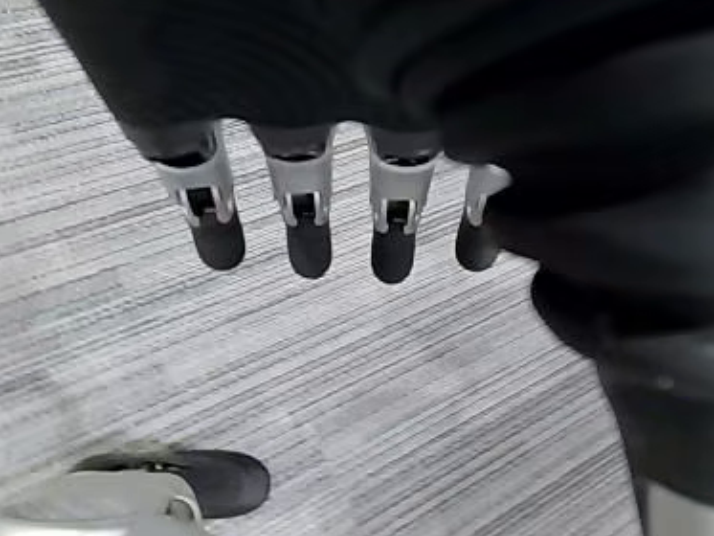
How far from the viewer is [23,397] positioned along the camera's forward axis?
1.835ft

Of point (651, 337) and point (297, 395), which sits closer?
point (651, 337)

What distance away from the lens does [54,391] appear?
0.568 metres

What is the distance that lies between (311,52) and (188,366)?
570 mm

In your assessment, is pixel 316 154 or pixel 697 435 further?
pixel 316 154

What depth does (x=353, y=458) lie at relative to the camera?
63.0 cm

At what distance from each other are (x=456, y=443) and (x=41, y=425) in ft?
1.392

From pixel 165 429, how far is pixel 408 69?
58.2 cm

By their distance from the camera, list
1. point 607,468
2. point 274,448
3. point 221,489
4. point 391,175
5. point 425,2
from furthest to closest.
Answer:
point 607,468 > point 274,448 > point 221,489 > point 391,175 > point 425,2

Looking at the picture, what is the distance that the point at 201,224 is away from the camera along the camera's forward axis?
0.538 feet

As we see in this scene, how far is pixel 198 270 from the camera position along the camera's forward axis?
63.8 cm

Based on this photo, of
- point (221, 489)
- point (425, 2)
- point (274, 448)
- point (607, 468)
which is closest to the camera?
point (425, 2)

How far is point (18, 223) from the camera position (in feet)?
1.974

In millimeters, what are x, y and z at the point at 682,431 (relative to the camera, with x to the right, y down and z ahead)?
(36, 18, 62)

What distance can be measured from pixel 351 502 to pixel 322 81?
1.975 feet

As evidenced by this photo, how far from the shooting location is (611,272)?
5.9 cm

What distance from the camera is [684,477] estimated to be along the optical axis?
0.217ft

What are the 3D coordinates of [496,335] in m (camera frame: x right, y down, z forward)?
(0.172, 0.084, 0.720)

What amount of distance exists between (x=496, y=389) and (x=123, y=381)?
413mm

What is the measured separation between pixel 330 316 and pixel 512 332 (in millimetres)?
233

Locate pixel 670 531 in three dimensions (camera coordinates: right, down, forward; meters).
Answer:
(0.041, 0.035, 0.073)

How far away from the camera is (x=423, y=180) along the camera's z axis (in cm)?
14.2
